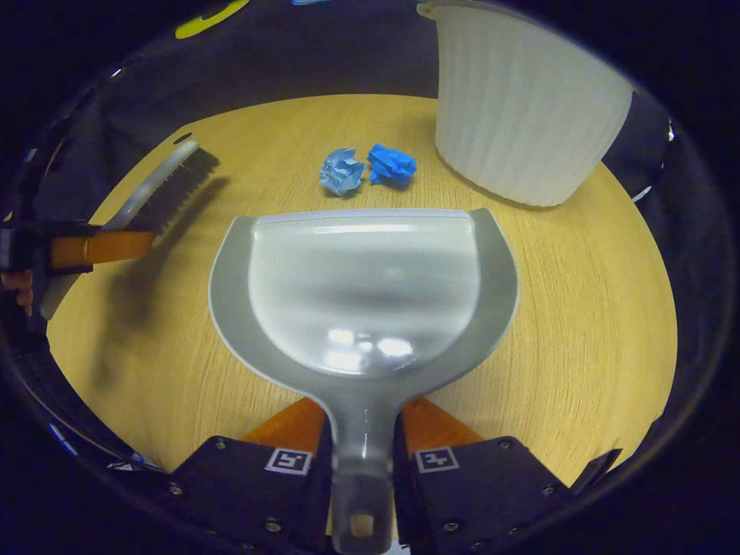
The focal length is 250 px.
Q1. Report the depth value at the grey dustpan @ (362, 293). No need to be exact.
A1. The grey dustpan @ (362, 293) sits 7 inches from the camera.

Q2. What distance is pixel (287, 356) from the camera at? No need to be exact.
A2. The estimated depth of pixel (287, 356) from the camera is 6 inches.

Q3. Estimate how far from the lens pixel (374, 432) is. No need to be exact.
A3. In camera coordinates, pixel (374, 432) has a depth of 4 inches.

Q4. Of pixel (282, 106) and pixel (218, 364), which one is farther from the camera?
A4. Of pixel (218, 364) and pixel (282, 106), the one farther from the camera is pixel (282, 106).

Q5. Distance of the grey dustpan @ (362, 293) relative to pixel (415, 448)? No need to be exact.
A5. As the crow flies, pixel (415, 448) to the grey dustpan @ (362, 293) is 5 inches.

